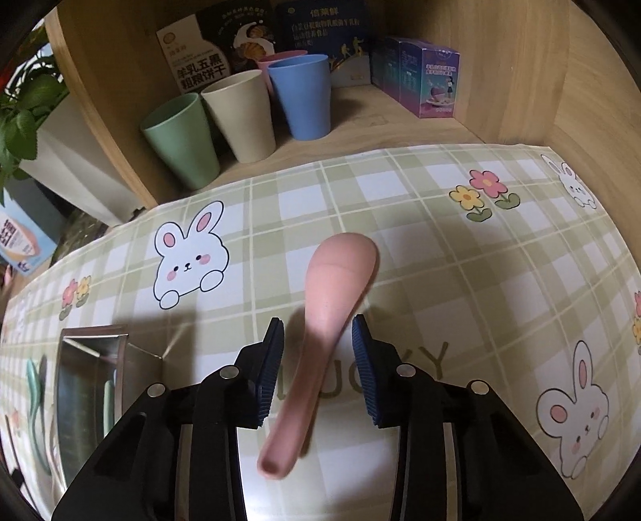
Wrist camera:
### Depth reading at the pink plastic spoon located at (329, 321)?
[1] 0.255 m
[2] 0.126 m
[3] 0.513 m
2

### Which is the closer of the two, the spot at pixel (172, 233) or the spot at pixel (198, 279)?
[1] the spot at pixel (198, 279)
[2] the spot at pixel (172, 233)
1

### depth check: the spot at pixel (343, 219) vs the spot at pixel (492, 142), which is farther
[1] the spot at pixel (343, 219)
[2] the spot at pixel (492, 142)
2

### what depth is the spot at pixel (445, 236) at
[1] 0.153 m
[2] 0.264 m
1

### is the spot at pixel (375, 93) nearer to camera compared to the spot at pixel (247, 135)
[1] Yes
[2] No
2

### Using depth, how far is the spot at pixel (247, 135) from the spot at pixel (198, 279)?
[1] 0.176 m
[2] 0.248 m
1

